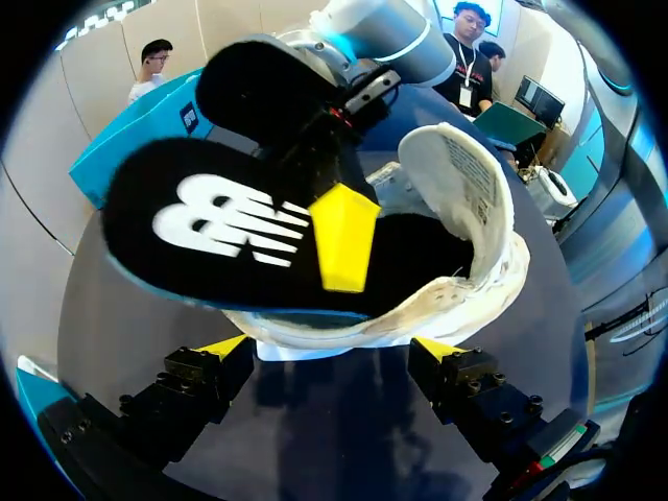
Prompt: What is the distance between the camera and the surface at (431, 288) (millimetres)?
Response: Maybe 89 mm.

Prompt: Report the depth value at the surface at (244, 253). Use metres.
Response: Around 0.063 m.

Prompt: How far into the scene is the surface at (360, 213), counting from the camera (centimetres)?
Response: Close to 8.6 cm.

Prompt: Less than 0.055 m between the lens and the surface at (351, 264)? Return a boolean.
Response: False

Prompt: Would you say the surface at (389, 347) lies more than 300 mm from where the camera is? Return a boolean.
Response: False

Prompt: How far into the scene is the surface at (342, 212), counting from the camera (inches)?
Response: 3.2 in, roughly.

